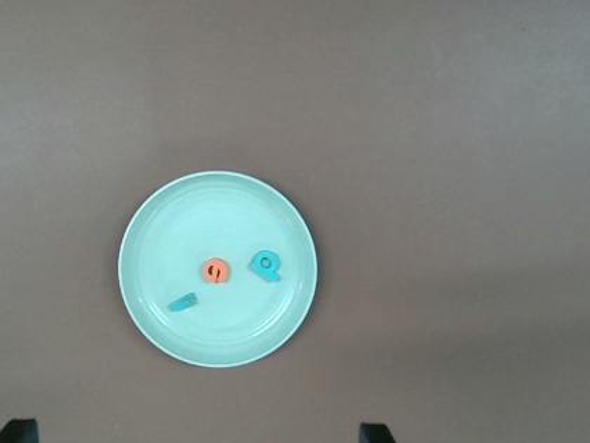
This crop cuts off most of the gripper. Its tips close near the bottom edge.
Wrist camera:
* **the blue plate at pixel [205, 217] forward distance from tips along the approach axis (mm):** 400
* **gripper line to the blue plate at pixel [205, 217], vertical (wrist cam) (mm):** up 34
